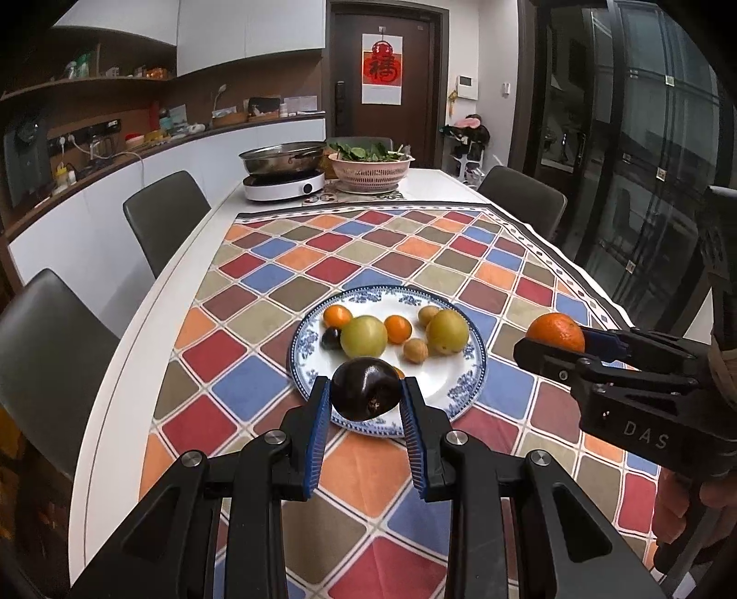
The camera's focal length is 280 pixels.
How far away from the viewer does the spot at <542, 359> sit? 127 mm.
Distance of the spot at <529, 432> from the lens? 234 mm.
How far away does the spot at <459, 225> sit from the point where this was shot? 617 mm.
